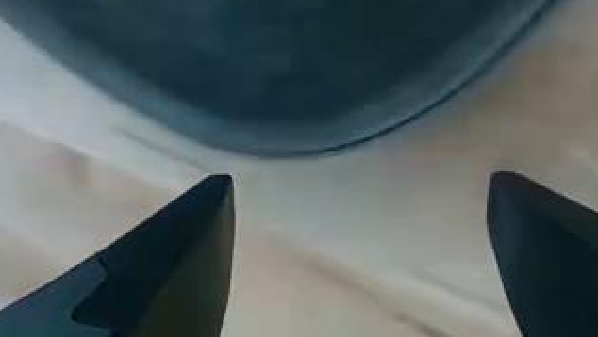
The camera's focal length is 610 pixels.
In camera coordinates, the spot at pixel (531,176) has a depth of 11 cm.
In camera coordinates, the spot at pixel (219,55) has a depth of 14 cm.
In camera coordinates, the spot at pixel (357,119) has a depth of 12 cm.
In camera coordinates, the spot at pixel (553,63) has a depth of 10 cm.
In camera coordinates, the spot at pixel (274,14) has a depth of 12 cm.
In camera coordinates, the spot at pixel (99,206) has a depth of 18 cm.
